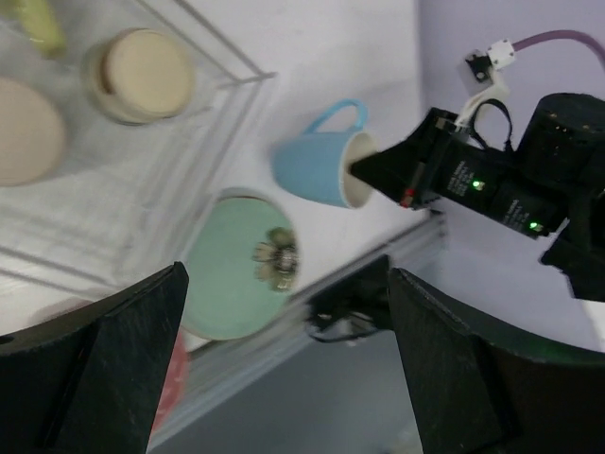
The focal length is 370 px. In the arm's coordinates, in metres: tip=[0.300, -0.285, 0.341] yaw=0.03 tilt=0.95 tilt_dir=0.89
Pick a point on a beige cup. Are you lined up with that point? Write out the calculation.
Beige cup: at (139, 76)
Spot straight below the gripper: (89, 196)
Gap right in the picture ≈ 0.015 m
Gap up in the picture ≈ 0.104 m
Picture right, in the arm's axes = (cos(yaw), sin(yaw)) = (cos(0.03), sin(0.03)) = (1.000, 0.030)
Picture up, in the arm's axes = (-sin(yaw), cos(yaw)) = (-0.030, 1.000)
Move = gap right × picture right + gap up × picture up = 0.015 × (1.000, 0.030) + 0.104 × (-0.030, 1.000) = (0.012, 0.104) m
New position = tip + move = (0.300, -0.285) + (0.012, 0.104) = (0.312, -0.181) m
Length of the move = √(0.012² + 0.104²) = 0.105 m
Lined up (within 0.02 m)? 0.105 ≥ 0.02, so no
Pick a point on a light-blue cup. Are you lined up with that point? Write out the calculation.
Light-blue cup: at (312, 163)
Spot straight below the gripper: (89, 196)
Gap right in the picture ≈ 0.180 m
Gap up in the picture ≈ 0.036 m
Picture right, in the arm's axes = (cos(yaw), sin(yaw)) = (cos(0.03), sin(0.03)) = (1.000, 0.030)
Picture up, in the arm's axes = (-sin(yaw), cos(yaw)) = (-0.030, 1.000)
Move = gap right × picture right + gap up × picture up = 0.180 × (1.000, 0.030) + 0.036 × (-0.030, 1.000) = (0.179, 0.041) m
New position = tip + move = (0.300, -0.285) + (0.179, 0.041) = (0.479, -0.244) m
Length of the move = √(0.179² + 0.041²) = 0.184 m
Lined up (within 0.02 m)? 0.184 ≥ 0.02, so no
